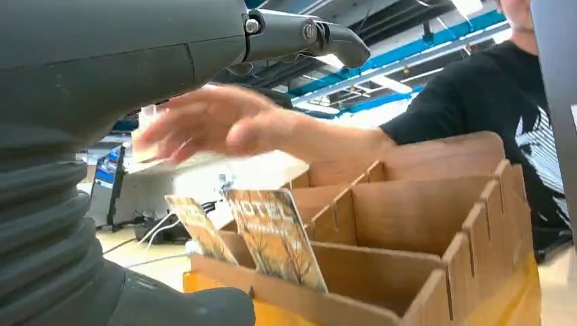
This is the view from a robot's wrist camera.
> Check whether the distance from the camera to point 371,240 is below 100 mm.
no
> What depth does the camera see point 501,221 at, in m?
0.159
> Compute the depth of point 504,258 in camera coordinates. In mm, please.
159
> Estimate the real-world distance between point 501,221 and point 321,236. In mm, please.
111
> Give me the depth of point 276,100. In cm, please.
74.4
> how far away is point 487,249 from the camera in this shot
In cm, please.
14.3
